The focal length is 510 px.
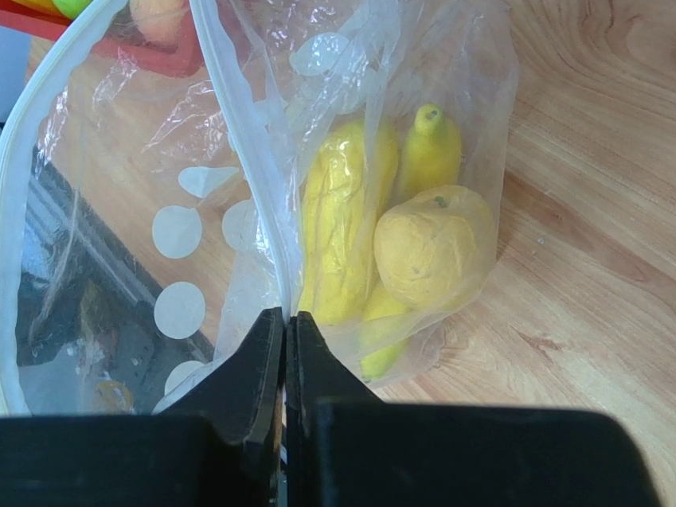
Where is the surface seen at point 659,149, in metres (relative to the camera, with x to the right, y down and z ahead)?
(0.153, -0.050, 0.263)

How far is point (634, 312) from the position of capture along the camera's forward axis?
0.280 m

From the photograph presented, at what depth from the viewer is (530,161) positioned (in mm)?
295

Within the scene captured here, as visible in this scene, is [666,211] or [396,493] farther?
[666,211]

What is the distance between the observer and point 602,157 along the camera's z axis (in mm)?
276

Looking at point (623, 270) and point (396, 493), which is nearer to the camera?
point (396, 493)

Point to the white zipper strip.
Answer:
[8, 169]

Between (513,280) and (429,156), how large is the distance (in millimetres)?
152

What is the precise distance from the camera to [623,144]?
0.889ft

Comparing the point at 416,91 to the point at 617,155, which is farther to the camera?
the point at 617,155

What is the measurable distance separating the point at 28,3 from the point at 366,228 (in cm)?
42.7

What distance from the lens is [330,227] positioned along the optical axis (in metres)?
0.167

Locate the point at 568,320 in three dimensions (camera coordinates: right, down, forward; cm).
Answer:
(12.7, 3.7, 29.8)

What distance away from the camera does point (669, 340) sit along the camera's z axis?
0.901 feet

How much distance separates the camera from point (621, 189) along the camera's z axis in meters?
0.274

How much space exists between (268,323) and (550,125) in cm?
22.1

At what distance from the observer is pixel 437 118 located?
18.4 centimetres

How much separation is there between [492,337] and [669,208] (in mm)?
115
